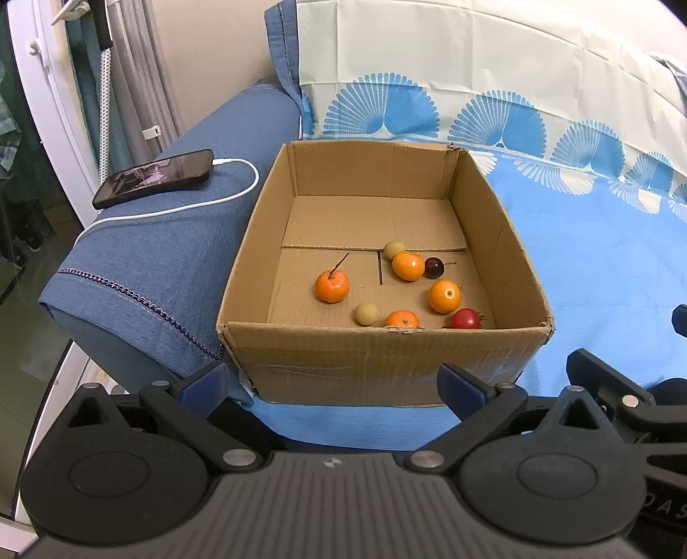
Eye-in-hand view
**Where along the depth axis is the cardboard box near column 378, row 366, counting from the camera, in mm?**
about 259mm

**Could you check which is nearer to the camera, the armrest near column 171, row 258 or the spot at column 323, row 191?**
the armrest near column 171, row 258

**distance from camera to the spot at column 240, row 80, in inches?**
about 31.6in

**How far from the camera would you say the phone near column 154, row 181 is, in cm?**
about 31.9cm

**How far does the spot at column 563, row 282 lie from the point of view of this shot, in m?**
about 0.412m

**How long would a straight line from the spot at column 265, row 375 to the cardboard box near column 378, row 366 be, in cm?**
about 10.3cm

